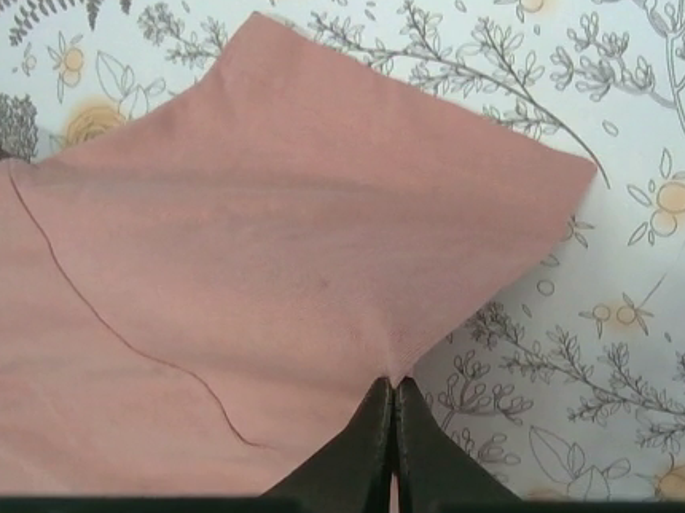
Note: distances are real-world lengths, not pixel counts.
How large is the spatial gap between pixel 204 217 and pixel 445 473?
21.2cm

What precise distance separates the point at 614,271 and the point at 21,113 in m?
0.282

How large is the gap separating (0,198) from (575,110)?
26.5 cm

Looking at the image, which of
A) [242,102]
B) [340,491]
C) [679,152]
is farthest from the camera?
[242,102]

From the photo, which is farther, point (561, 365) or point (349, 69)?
point (349, 69)

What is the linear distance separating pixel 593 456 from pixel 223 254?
17.1 cm

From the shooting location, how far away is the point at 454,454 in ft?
0.306

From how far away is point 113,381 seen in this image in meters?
0.297

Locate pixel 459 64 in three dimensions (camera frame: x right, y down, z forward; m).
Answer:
(0.047, -0.076, 0.252)

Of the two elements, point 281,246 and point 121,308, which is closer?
point 281,246

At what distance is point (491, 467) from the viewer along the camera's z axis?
0.238m

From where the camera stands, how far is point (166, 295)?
0.282m

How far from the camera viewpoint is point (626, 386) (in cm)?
22.3

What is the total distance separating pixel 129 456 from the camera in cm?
29.6

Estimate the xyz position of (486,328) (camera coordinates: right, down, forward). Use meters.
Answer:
(0.057, 0.029, 0.242)

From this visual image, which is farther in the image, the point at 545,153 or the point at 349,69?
the point at 349,69

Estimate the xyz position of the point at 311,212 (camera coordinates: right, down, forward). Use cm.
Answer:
(-1.2, -1.8, 26.3)

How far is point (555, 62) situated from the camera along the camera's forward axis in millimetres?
239

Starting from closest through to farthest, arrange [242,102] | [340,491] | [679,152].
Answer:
[340,491]
[679,152]
[242,102]

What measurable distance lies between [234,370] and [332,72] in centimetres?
13.2

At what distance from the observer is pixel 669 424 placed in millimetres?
217

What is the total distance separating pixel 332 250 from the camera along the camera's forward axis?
0.840 ft

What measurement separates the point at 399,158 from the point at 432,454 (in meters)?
0.177
